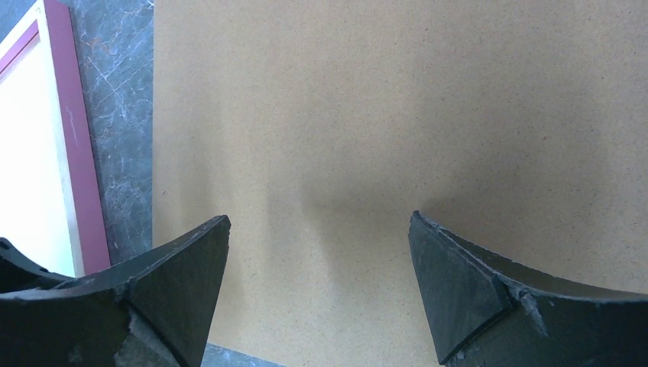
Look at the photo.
Question: Estimate how far from the lens the spot at pixel 625,123 is. (Unit: cm) No need to be exact. Number only.
Answer: 12

Question: Check whether the distance from the camera to the spot at pixel 533,142 exceeds 30 cm. (yes/no)
Answer: no

Question: Which of the spot at pixel 403,323 and the spot at pixel 311,344 is the camera farther from?
Answer: spot at pixel 311,344

Question: Pick the nearer of the spot at pixel 289,149 and the spot at pixel 571,196.
Answer: spot at pixel 571,196

